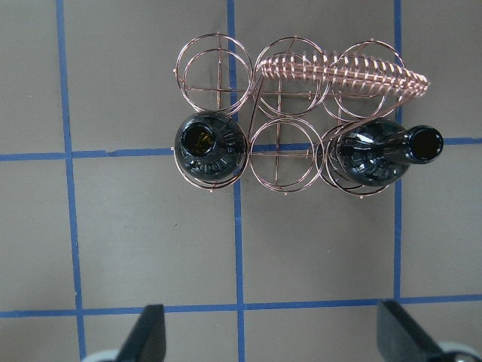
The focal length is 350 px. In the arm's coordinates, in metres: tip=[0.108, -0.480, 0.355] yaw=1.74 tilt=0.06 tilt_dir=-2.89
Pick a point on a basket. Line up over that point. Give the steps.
Basket: at (283, 127)
Spot straight below the gripper: (253, 212)
Offset right in the picture ≈ 0.046 m
Offset up in the picture ≈ 0.124 m
Picture right, in the arm's axes = (cos(yaw), sin(yaw)) = (cos(1.74), sin(1.74)) = (-0.168, 0.986)
Picture up, in the arm's axes = (-sin(yaw), cos(yaw)) = (-0.986, -0.168)
Move = offset right · picture right + offset up · picture up = 0.046 · (-0.168, 0.986) + 0.124 · (-0.986, -0.168) = (-0.130, 0.025) m
New position = tip + move = (0.108, -0.480) + (-0.130, 0.025) = (-0.022, -0.455) m
Length of the move = √((-0.130)² + 0.025²) = 0.132 m
Lined up already (within 0.02 m)? 0.132 ≥ 0.02, so no
